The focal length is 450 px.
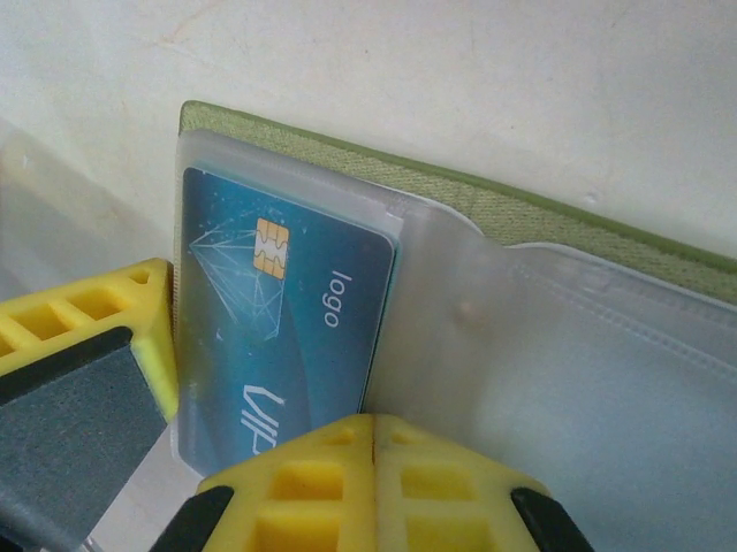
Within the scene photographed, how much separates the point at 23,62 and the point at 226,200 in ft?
0.339

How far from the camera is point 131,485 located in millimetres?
178

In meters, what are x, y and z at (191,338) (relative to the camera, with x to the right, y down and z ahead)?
(-0.043, 0.015, 0.111)

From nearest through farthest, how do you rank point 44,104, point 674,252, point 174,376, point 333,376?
1. point 674,252
2. point 333,376
3. point 174,376
4. point 44,104

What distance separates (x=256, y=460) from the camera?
0.236ft

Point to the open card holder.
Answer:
(553,219)

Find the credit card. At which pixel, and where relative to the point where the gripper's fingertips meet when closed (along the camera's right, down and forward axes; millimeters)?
(282,334), offset (-19, -22, 1)

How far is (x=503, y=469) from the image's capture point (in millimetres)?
69

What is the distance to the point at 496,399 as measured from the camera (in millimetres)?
82

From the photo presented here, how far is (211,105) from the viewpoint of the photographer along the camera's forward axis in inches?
4.13

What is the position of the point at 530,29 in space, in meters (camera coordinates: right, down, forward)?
(0.025, -0.038, 0.069)

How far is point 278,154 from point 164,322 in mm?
48

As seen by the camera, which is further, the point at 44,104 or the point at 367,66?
the point at 44,104

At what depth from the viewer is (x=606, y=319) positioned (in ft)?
0.236

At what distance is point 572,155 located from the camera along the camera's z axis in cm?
7.0

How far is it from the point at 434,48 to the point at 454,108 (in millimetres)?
11

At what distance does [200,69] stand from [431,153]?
0.060 metres

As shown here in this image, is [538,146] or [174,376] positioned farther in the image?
[174,376]

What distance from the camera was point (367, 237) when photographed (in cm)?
8.0
